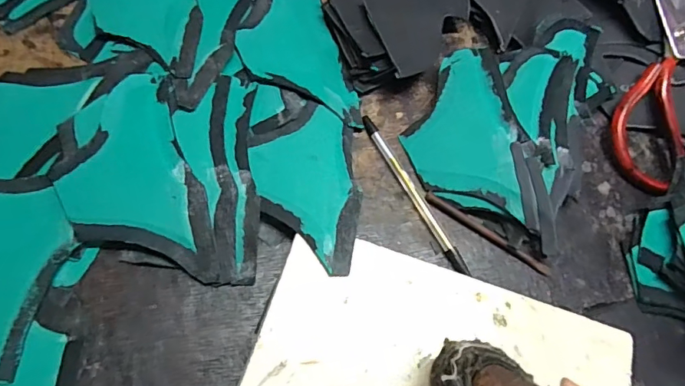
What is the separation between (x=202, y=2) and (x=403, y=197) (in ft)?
0.717

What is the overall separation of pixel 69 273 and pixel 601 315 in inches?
13.71

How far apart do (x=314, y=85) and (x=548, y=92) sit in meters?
0.173

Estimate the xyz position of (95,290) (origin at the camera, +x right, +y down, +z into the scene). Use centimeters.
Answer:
(-15.3, 6.0, 29.0)

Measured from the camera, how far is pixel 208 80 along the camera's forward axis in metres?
0.331

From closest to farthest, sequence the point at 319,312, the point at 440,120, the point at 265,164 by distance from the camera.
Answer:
the point at 319,312
the point at 265,164
the point at 440,120

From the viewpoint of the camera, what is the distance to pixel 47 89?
320mm

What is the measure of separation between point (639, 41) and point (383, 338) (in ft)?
1.033

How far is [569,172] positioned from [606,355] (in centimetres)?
12.5

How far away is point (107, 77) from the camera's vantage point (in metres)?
0.322

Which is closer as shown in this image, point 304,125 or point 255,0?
point 304,125

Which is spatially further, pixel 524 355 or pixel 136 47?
pixel 136 47

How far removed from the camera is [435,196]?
1.109 feet

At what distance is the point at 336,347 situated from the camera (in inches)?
10.75

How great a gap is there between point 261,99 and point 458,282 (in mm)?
188

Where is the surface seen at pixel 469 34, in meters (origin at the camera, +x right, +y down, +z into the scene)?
(0.110, -0.138, 0.406)

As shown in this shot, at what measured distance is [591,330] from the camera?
0.968 ft

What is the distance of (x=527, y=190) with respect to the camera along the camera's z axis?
12.64 inches

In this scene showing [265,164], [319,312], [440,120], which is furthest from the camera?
[440,120]

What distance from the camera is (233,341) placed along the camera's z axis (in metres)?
0.289

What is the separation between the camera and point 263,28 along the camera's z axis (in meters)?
0.369

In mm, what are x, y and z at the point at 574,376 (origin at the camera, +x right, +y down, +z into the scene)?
(139, 110, 283)
